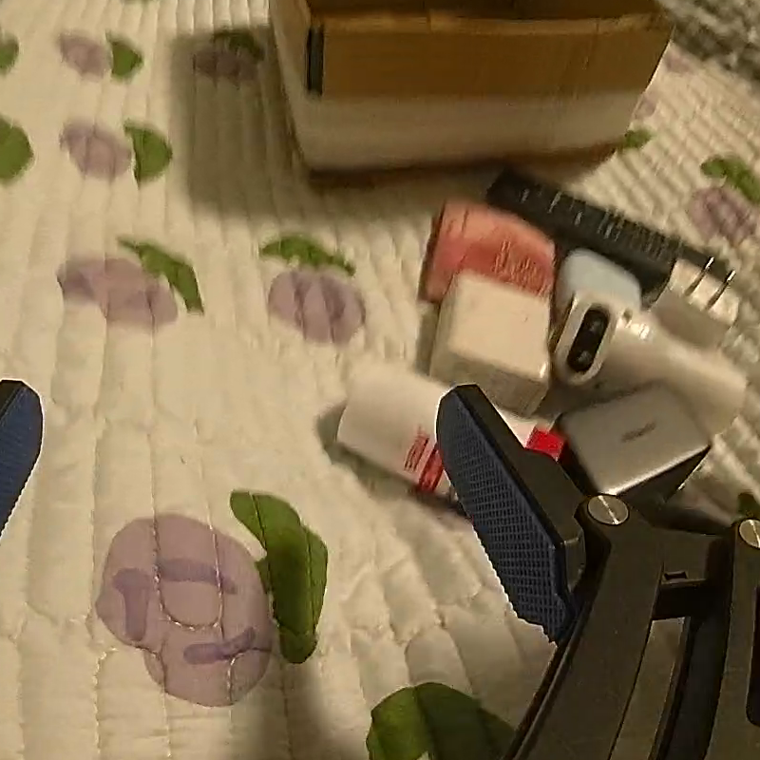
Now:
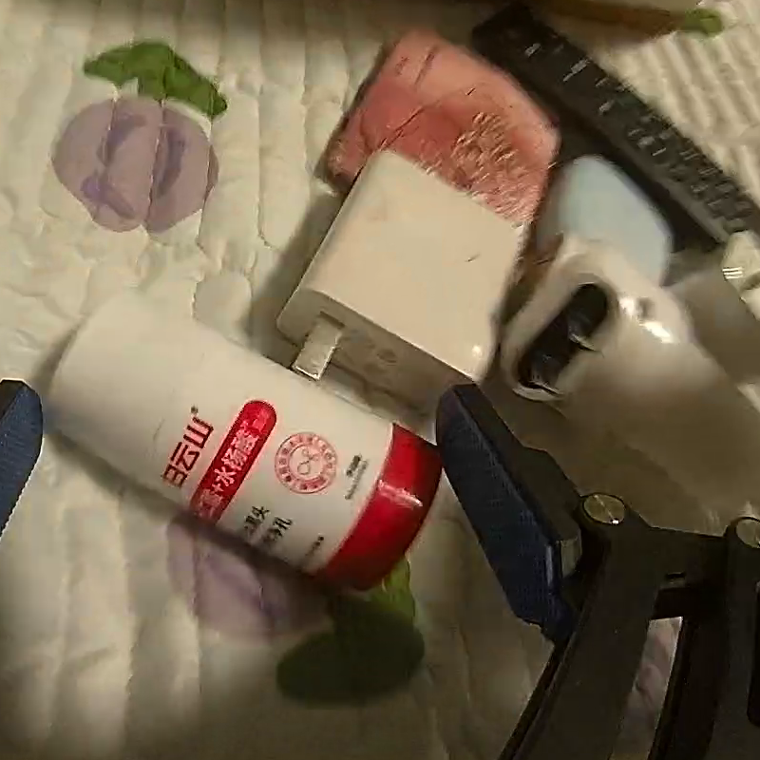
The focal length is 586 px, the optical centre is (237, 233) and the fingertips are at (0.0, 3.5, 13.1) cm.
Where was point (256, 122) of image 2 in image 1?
[374, 275]
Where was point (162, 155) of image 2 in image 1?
[330, 300]
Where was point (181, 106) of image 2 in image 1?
[329, 272]
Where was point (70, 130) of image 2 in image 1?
[272, 291]
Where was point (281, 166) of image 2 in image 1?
[398, 298]
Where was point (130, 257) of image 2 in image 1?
[331, 359]
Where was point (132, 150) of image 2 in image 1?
[313, 298]
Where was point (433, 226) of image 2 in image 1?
[501, 305]
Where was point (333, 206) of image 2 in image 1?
[434, 314]
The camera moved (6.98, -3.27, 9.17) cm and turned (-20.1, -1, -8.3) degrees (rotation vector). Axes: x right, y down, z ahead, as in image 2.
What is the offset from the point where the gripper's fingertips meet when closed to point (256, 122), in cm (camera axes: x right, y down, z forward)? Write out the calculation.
Same point in image 1: (374, 275)
Lens distortion: small
Without the rotation = (374, 275) rotated by (20.1, 1, 8.3) degrees = (397, 87)
Shift in x = 397 - 256 = 141 px
Pixels from centre = 397 - 237 = 160 px
Depth = (focal length * move right - pixels from centre * move ahead) / shift = (586 * 6.98 - 160 * 9.17) / 141 = (4090.28 - 1467.2) / 141 = 2623.08 / 141 = 18.6 cm
Right of the camera = (x - centre x) * depth / focal length = (256 - 237) * 18.6 / 586 = 0.6 cm
Down from the camera = (y - centre y) * depth / focal length = (122 - 233) * 18.6 / 586 = -3.5 cm
Offset = (right, down, depth) - fingertips = (0.6, -3.5, 18.6) - (0.0, 3.5, 13.1) = (0.6, -7.0, 5.5) cm
Would the fingertips close on that exact spot? no
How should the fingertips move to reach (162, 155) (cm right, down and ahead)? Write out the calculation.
Same point in image 1: (330, 300)
Lens distortion: small
Without the rotation = (330, 300) rotated by (20.1, 1, 8.3) degrees = (347, 106)
Shift in x = 347 - 162 = 185 px
Pixels from centre = 347 - 237 = 110 px
Depth = (focal length * move right - pixels from centre * move ahead) / shift = (586 * 6.98 - 110 * 9.17) / 185 = (4090.28 - 1008.7) / 185 = 3081.58 / 185 = 16.7 cm
Right of the camera = (x - centre x) * depth / focal length = (162 - 237) * 16.7 / 586 = -2.1 cm
Down from the camera = (y - centre y) * depth / focal length = (155 - 233) * 16.7 / 586 = -2.2 cm
Offset = (right, down, depth) - fingertips = (-2.1, -2.2, 16.7) - (0.0, 3.5, 13.1) = (-2.1, -5.7, 3.6) cm
Would the fingertips close on that exact spot? no
